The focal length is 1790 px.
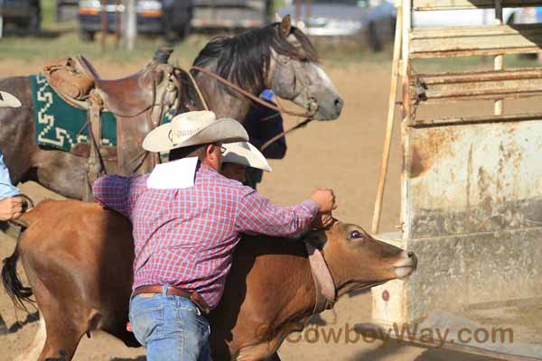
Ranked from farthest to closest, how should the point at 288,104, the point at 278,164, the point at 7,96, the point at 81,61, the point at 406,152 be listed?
the point at 288,104, the point at 278,164, the point at 81,61, the point at 406,152, the point at 7,96

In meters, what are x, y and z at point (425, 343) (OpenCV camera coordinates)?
(0.86, 0.91, 10.01)

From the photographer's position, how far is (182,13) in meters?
45.7

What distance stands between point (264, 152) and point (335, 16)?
28.0 metres

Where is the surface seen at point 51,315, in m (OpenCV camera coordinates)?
(-0.93, 0.57, 7.55)

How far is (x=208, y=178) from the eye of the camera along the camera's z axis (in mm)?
7031

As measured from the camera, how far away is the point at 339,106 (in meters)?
14.0

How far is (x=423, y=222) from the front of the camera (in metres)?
10.9

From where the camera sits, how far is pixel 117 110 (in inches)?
490

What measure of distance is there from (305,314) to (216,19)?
126ft

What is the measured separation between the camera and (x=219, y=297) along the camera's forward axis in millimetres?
7125

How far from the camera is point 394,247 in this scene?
26.4 ft

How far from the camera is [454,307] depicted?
11273mm

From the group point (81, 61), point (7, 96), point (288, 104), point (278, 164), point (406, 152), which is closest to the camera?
point (7, 96)

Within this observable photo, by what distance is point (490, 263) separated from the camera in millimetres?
11492

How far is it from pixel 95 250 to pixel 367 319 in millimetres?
5771

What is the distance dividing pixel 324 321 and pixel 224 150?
16.2ft

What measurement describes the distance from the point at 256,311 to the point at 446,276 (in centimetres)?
391

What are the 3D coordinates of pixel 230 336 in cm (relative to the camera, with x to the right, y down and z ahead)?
(-17, 65, 749)

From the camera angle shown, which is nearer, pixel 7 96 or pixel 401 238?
pixel 7 96

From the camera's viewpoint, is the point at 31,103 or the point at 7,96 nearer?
the point at 7,96

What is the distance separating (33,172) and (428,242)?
315cm

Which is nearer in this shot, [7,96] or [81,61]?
[7,96]
